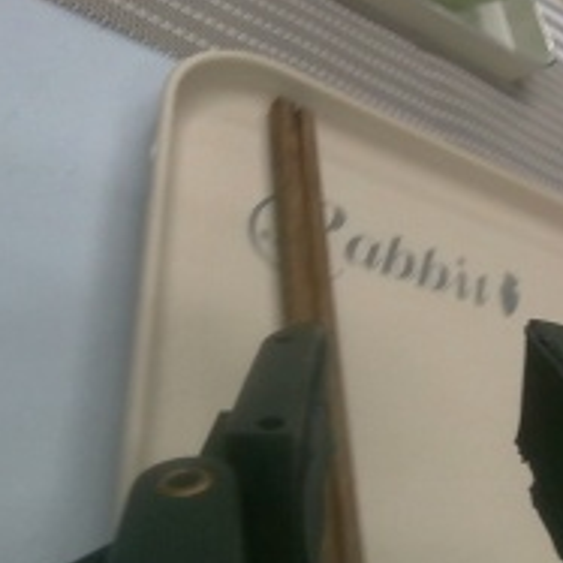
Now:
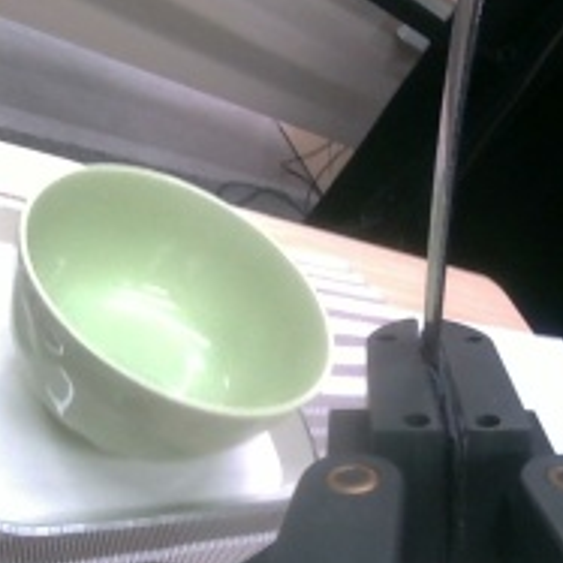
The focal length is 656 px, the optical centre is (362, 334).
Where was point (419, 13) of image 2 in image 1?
out of view
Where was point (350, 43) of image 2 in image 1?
out of view
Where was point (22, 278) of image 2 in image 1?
out of view
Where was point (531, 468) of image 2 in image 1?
on the gripper
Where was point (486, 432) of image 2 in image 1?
on the gripper
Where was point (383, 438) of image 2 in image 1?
on the gripper
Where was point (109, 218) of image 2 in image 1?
out of view
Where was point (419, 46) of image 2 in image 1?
out of view
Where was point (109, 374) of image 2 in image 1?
out of view
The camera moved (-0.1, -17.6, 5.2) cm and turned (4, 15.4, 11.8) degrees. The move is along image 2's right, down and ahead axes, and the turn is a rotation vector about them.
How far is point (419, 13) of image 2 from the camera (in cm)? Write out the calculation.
In image 1: out of view, so can't triangulate
Depth ≈ 119.7 cm
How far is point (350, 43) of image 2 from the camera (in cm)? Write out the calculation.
In image 1: out of view, so can't triangulate
Depth ≈ 161.5 cm
